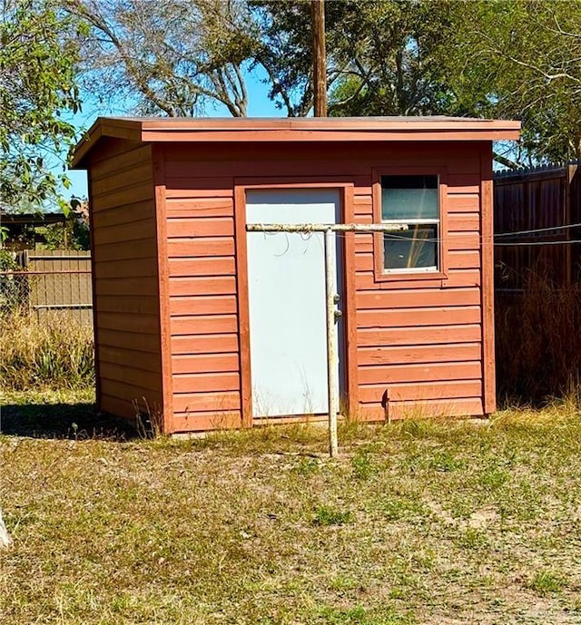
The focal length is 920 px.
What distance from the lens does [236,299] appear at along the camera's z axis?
886 centimetres

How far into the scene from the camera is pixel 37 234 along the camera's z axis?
73.4ft

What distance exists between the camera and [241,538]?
566 centimetres

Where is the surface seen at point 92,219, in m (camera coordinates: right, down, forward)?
(-2.31, -1.09, 10.77)

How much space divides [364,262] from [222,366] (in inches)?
67.8

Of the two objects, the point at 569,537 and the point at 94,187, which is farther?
the point at 94,187

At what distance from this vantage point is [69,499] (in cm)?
661

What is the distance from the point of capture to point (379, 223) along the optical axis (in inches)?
356

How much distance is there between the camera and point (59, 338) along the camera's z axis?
42.8 feet

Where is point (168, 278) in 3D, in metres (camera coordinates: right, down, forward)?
(-1.15, -0.33, 8.72)

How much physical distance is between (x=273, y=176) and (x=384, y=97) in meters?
21.5

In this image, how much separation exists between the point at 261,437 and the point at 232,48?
71.4 ft

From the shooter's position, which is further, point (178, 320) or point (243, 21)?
point (243, 21)

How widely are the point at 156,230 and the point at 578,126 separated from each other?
17.4 meters

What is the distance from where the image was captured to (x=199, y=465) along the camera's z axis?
7656 millimetres

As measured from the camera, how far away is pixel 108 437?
9031 millimetres

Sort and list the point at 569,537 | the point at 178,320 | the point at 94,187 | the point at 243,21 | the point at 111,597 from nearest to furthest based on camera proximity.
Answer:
the point at 111,597, the point at 569,537, the point at 178,320, the point at 94,187, the point at 243,21

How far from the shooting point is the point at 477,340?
9391 mm

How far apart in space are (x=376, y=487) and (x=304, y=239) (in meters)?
3.03

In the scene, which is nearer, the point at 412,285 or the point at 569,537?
the point at 569,537

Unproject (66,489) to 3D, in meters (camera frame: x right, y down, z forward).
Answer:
(-1.67, 1.32, 6.90)

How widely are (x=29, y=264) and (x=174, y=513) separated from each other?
11004 mm

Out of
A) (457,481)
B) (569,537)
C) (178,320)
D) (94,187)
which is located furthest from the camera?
(94,187)
